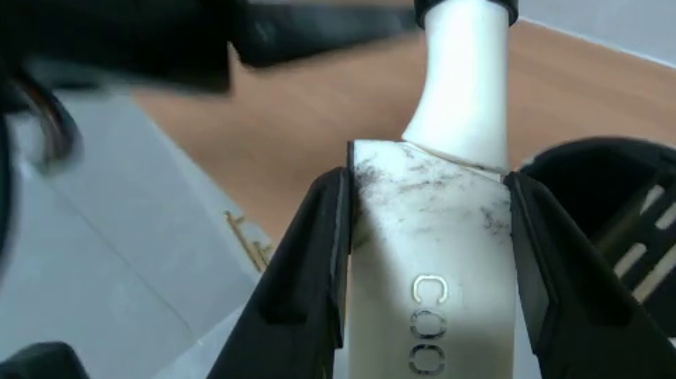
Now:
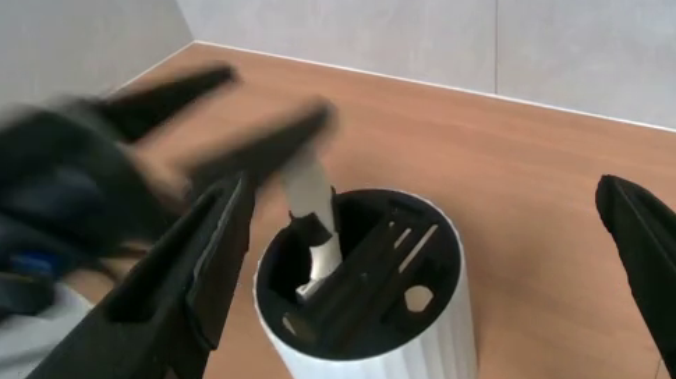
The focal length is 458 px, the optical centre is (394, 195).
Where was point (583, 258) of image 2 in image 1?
out of view
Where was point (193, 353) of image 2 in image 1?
on the gripper
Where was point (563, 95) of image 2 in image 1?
out of view
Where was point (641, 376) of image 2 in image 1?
out of view
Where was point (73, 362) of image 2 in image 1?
on the gripper
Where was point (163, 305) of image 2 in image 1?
on the gripper
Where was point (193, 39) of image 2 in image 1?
out of view
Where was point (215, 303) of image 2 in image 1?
on the gripper
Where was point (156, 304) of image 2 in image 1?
on the gripper
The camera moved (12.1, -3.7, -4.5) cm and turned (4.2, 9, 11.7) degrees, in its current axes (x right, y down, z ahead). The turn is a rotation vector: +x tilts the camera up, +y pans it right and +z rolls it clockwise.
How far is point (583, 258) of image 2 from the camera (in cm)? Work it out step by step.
In image 1: out of view, so can't triangulate
Depth by eye: about 53.6 cm
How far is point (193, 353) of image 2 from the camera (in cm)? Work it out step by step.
In image 1: it moves with the camera, so can't triangulate
Depth by eye: about 8.4 cm
